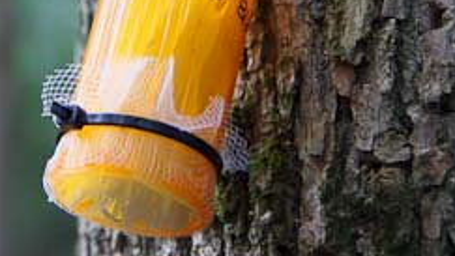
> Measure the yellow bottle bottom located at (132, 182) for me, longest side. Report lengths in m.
0.04 meters
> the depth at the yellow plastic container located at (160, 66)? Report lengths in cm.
47 centimeters
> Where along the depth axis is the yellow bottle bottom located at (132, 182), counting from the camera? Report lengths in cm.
46 centimeters
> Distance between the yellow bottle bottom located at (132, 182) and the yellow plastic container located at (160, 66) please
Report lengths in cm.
3 centimeters
